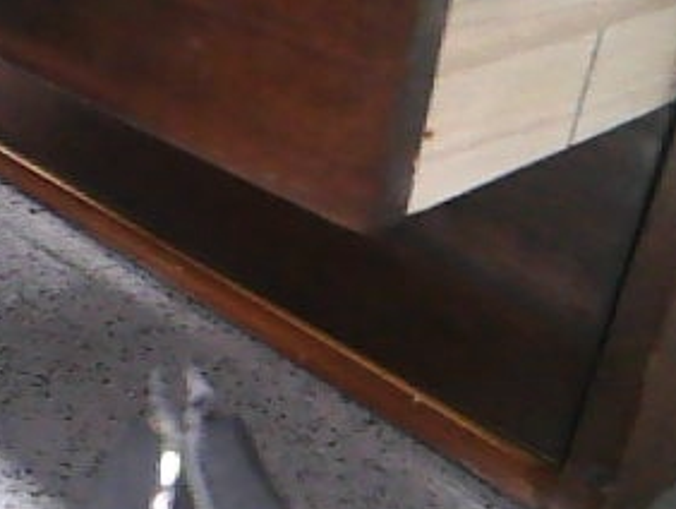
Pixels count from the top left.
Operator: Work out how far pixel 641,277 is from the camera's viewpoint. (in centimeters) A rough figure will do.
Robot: 28 cm
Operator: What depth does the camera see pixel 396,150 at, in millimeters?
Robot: 173 mm
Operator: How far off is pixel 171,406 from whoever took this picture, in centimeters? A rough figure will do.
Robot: 32 cm
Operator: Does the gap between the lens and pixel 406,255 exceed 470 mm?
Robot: No
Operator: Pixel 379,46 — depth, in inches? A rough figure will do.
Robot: 7 in
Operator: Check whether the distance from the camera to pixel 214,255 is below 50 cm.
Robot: Yes
